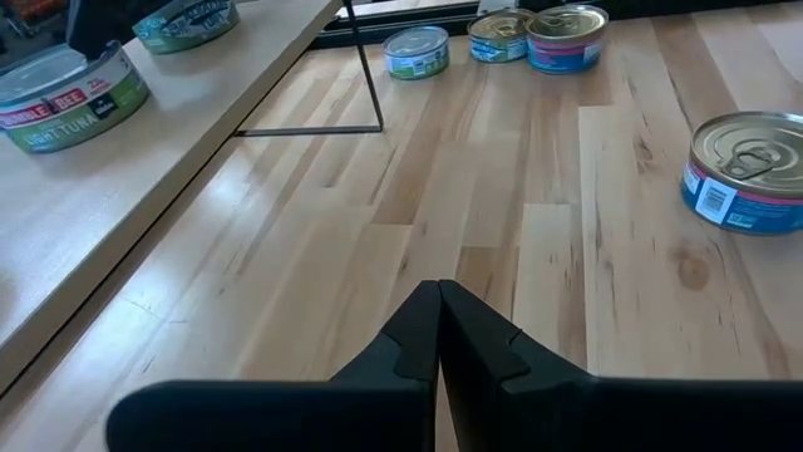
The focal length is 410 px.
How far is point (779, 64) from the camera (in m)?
0.391
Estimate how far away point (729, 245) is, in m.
0.269
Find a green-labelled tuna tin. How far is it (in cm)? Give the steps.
Position in the image: (417, 48)
Endpoints: (387, 58), (447, 48)
Size in pixels = √((447 − 387)² + (58 − 48)²) = 61 px
Actual size ≈ 7.7 cm
Depth = focal length × actual size ÷ size in pixels = 410 × 7.7 ÷ 61 = 51.8 cm
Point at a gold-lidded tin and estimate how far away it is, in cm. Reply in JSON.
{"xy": [497, 29], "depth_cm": 50.1}
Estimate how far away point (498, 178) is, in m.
0.359
